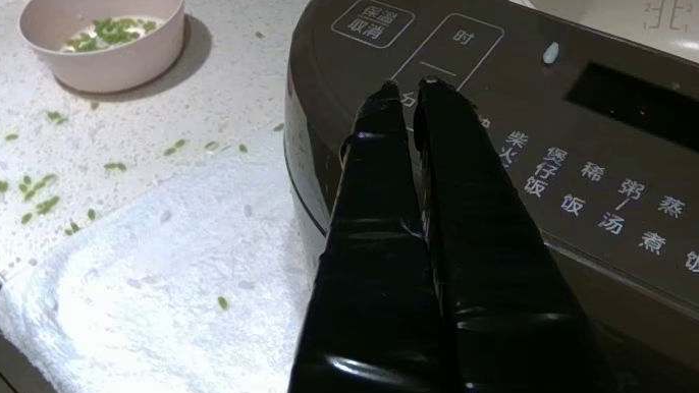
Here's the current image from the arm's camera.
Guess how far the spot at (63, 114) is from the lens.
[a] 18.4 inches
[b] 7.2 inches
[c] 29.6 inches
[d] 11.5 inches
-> a
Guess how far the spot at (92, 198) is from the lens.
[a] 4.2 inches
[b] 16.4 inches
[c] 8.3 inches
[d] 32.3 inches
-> b
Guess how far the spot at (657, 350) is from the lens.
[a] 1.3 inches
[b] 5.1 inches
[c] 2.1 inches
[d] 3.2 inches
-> b
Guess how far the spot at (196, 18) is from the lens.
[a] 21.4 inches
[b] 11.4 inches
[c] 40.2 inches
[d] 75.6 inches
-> a
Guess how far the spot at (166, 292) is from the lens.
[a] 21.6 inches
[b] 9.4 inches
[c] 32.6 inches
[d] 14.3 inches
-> d
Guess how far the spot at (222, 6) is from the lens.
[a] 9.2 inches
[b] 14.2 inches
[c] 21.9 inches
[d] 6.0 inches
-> c
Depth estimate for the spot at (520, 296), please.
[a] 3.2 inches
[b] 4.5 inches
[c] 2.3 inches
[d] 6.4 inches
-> a
